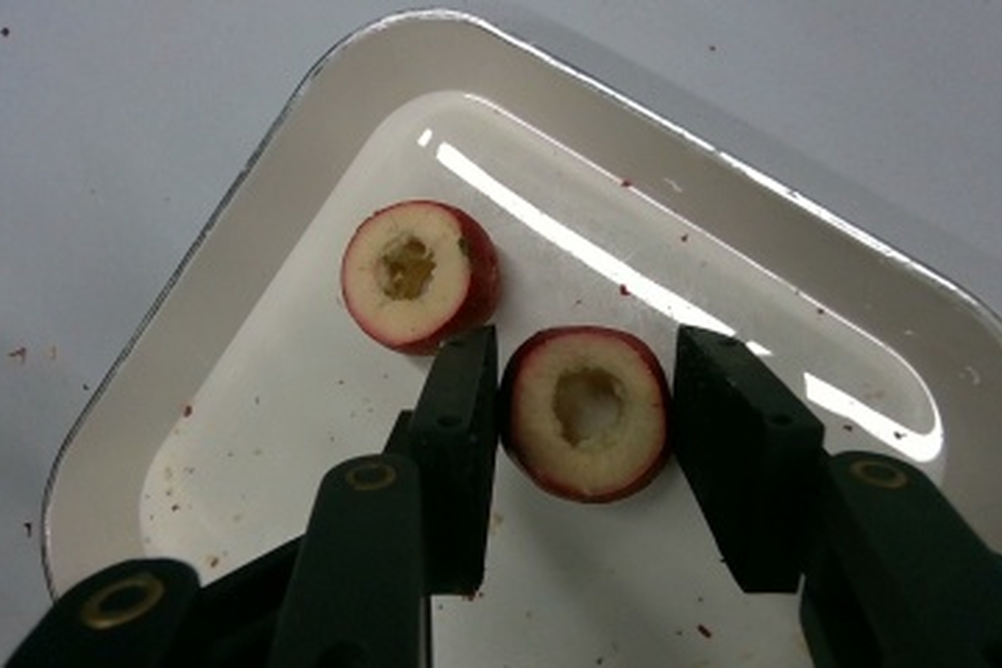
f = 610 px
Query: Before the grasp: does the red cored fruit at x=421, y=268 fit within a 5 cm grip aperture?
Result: Yes
